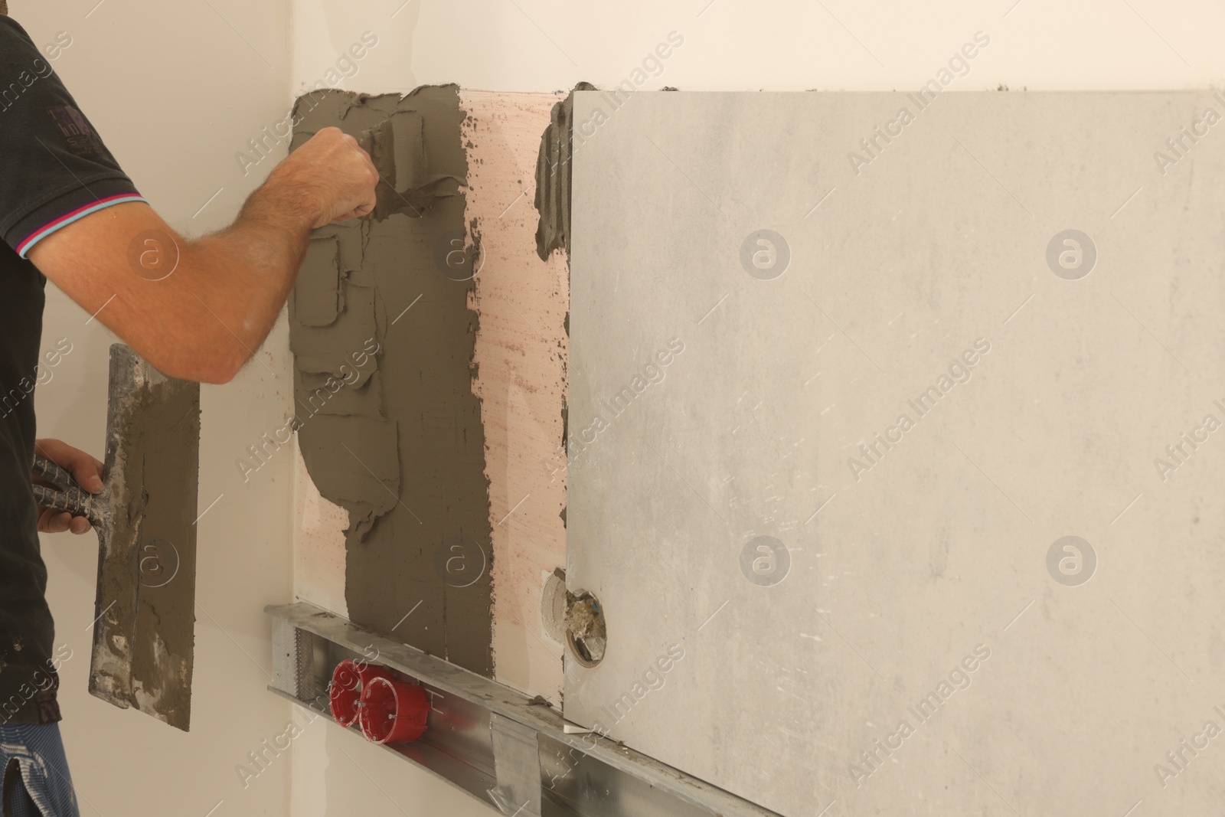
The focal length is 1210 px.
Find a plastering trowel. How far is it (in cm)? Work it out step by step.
Location: (144, 538)
Edges: (136, 354), (144, 710)
Size in the image = sqrt((144 - 136)^2 + (710 - 354)^2) = 356 px
Actual size: about 27.0 cm
Distance = focal length * actual size / size in the image = 1210 * 27.0 / 356 = 91.8 cm
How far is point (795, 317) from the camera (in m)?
0.700
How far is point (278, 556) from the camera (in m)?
1.123
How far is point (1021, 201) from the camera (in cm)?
62.4
